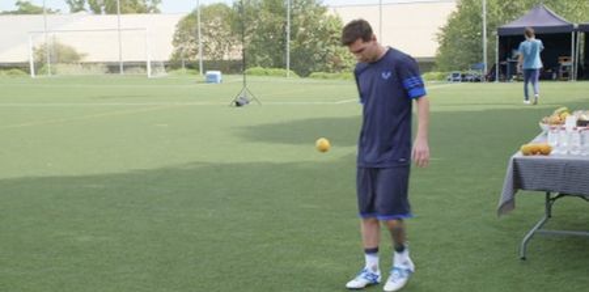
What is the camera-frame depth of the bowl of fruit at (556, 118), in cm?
585.5
